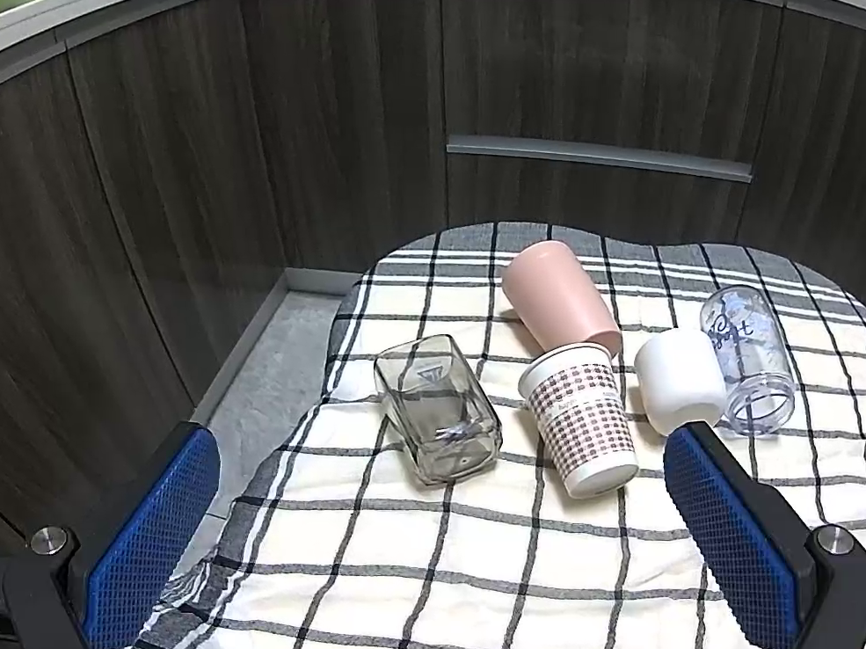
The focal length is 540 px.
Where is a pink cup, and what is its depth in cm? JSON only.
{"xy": [556, 296], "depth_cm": 44.0}
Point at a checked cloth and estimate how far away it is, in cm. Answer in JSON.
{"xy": [447, 599], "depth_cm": 29.2}
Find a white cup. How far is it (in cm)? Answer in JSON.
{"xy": [678, 382], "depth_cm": 36.3}
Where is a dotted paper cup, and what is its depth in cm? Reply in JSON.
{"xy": [580, 418], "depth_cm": 34.2}
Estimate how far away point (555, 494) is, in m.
0.354
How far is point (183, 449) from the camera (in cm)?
9.2
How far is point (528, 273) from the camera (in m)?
0.462
